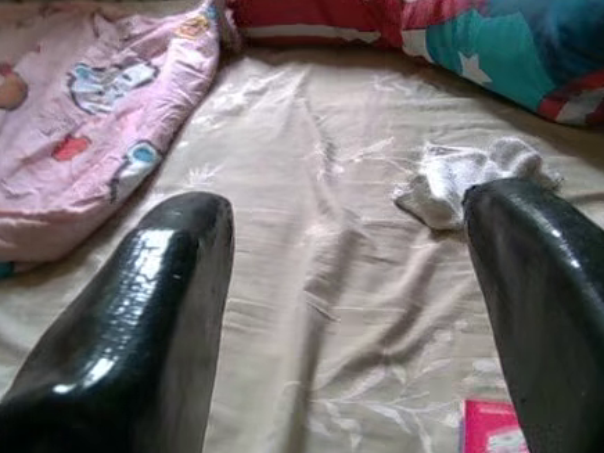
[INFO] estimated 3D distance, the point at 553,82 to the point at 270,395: 48.3 centimeters.
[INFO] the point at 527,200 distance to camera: 8.1 centimeters.
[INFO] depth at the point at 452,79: 82.0 centimeters.
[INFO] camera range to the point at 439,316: 49.1 centimeters.
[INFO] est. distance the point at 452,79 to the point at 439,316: 46.0 centimeters.
